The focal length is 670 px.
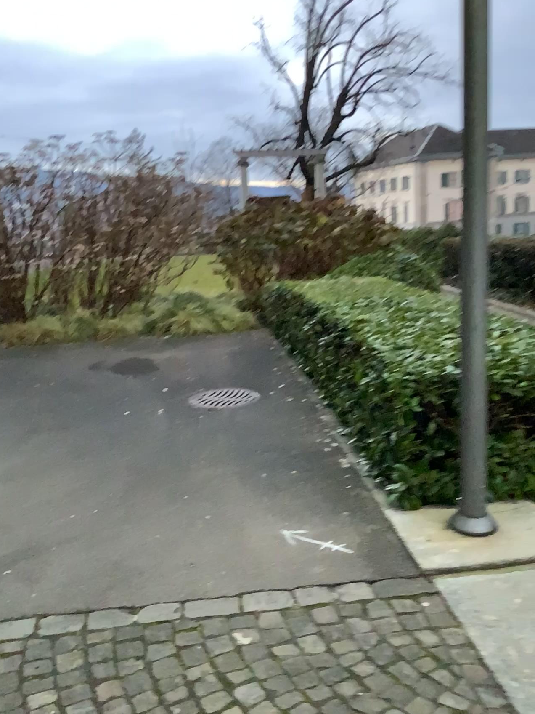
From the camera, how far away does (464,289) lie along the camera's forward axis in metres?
2.85

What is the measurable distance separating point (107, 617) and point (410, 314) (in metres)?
2.91

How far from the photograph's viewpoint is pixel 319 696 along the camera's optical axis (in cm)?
214

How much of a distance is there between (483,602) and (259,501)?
131 cm

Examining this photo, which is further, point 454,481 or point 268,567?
point 454,481

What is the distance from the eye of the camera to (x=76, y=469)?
163 inches

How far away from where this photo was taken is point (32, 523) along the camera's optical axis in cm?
342

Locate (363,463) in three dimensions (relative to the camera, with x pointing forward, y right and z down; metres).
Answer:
(3.96, 0.56, 0.62)

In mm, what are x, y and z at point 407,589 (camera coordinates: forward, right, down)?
(2706, 562, 932)

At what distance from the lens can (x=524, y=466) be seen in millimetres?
3373

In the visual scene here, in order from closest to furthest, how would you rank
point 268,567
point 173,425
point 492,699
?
point 492,699 < point 268,567 < point 173,425

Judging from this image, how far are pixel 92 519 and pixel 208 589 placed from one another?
952 mm

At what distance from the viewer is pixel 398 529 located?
10.4ft

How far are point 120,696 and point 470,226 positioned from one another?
7.23 ft

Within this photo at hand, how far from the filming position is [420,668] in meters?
2.25

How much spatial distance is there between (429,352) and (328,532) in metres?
1.22

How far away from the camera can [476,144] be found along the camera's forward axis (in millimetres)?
2651

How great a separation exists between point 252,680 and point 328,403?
2.80 m

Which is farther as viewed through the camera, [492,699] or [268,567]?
[268,567]

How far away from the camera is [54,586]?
9.22 ft

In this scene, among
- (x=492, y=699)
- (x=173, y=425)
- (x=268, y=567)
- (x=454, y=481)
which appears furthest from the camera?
(x=173, y=425)

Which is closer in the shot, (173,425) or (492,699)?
(492,699)

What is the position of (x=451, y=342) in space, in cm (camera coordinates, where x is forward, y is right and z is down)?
(385, 106, -8)
